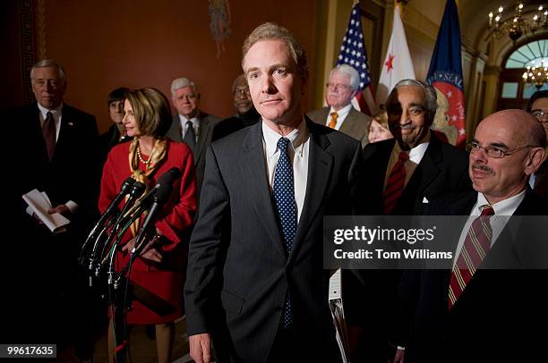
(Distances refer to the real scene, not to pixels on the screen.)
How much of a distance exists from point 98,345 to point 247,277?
2.20 m

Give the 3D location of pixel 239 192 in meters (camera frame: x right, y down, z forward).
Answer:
(-0.13, 0.04, 1.33)

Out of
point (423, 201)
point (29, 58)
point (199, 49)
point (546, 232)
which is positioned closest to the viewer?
point (546, 232)

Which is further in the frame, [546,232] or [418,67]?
[418,67]

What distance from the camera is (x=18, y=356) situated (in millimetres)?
2416

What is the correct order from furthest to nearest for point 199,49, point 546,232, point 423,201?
1. point 199,49
2. point 423,201
3. point 546,232

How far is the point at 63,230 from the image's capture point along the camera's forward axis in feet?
7.79

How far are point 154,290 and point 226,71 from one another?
3596 mm

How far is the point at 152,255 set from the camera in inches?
80.5

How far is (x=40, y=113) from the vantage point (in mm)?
2602

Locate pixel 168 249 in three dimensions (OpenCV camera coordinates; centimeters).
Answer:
(-61, 39, 208)

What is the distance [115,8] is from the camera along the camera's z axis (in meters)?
3.54

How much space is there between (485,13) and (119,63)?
36.3 feet

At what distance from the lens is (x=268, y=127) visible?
1.39m

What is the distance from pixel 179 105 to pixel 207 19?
1613 mm

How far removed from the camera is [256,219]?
1.32 metres

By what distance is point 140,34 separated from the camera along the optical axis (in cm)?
384

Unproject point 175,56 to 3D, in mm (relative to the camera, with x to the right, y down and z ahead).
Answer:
(-1166, -1471, 4266)

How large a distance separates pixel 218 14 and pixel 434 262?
14.2 ft

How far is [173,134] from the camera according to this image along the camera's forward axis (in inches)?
147

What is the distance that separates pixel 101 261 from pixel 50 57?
2.60 m

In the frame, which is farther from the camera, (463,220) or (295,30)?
(295,30)

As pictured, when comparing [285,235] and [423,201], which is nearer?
[285,235]
